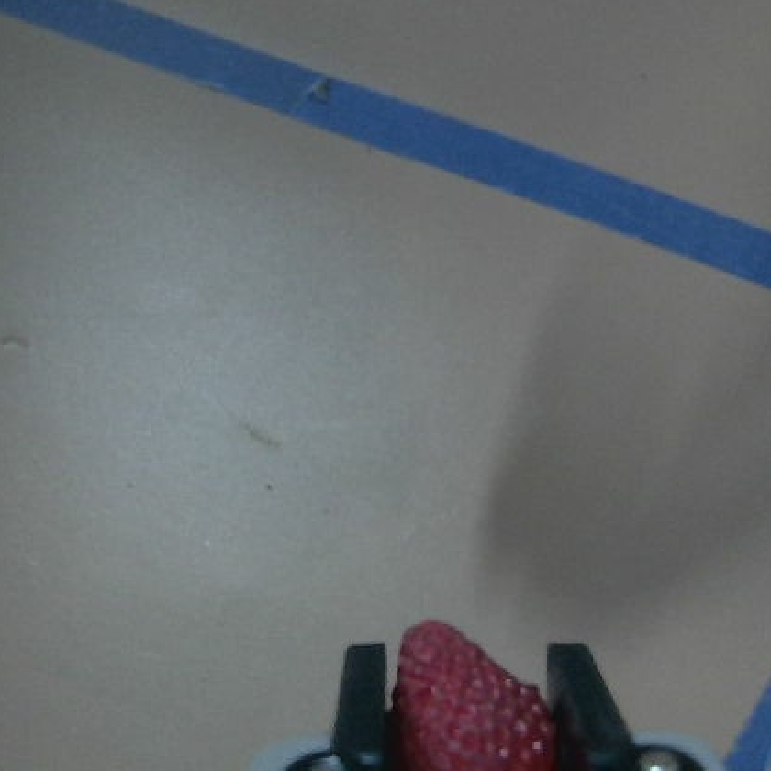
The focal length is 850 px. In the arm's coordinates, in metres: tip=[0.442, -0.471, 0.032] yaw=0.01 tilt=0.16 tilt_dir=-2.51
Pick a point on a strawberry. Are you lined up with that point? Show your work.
Strawberry: pixel (470, 748)
Spot straight below the gripper: (467, 698)
Offset right in the image: about 0.002 m
Offset up in the image: about 0.008 m, after correcting for the viewing angle (in raw pixels, the point is below the landing spot)
Image right, in the arm's axes = (cos(yaw), sin(yaw)) = (cos(0.01), sin(0.01)) = (1.000, 0.010)
Image up, in the arm's axes = (-sin(yaw), cos(yaw)) = (-0.010, 1.000)
Move = offset right * image right + offset up * image up = 0.002 * (1.000, 0.010) + 0.008 * (-0.010, 1.000) = (0.002, 0.008) m
Goal = tip + move = (0.442, -0.471) + (0.002, 0.008) = (0.444, -0.463) m
Distance to move = sqrt(0.002^2 + 0.008^2) = 0.008 m
Lined up (within 0.02 m)? 0.008 < 0.02, so yes
